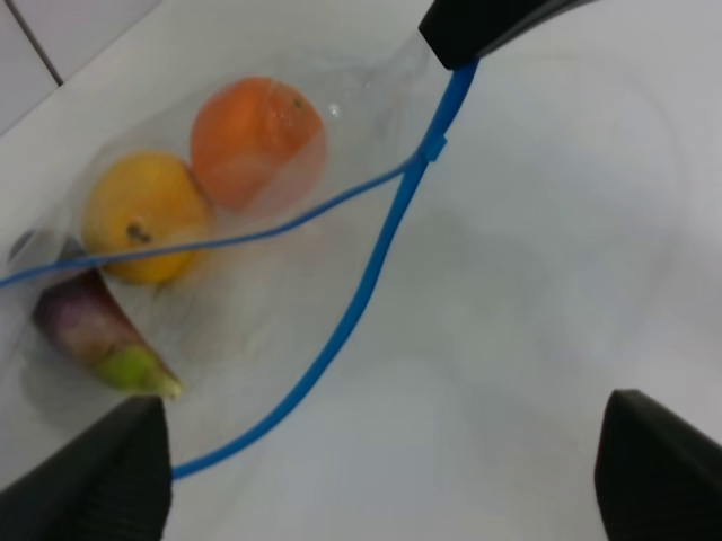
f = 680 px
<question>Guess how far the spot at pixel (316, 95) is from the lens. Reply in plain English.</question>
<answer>Roughly 48.0cm from the viewpoint.</answer>
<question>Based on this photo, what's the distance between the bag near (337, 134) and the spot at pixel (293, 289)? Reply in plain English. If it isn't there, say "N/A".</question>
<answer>Straight line: 12.0cm.</answer>
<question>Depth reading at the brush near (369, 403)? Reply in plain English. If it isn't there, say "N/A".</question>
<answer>N/A</answer>
